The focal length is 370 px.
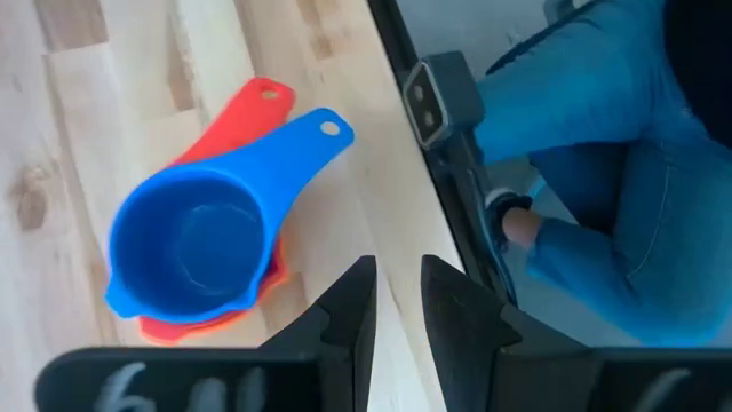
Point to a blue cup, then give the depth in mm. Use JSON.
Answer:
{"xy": [189, 245], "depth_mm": 207}

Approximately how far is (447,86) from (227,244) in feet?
0.506

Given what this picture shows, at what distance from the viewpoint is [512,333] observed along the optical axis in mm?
63

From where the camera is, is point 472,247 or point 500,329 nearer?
point 500,329

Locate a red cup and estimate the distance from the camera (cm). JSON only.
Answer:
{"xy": [235, 115], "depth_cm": 19.6}

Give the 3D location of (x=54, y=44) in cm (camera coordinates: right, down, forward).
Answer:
(-21.4, -11.2, 24.9)

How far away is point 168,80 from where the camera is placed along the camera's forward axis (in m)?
0.253

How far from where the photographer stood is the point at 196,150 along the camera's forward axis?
7.34 inches

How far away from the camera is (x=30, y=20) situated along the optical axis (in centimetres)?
25.0

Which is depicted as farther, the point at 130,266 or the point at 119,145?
the point at 119,145

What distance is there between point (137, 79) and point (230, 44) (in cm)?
6.7

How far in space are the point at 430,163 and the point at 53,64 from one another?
0.264 m

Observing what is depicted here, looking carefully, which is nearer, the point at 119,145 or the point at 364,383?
the point at 364,383

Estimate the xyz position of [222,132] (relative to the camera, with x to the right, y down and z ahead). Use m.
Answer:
(-0.076, -0.040, 0.192)

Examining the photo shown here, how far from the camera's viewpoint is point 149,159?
0.242 m

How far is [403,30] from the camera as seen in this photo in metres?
0.277

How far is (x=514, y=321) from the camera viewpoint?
0.067 meters

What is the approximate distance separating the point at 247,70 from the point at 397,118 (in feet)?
0.364

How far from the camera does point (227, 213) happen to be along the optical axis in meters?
0.211
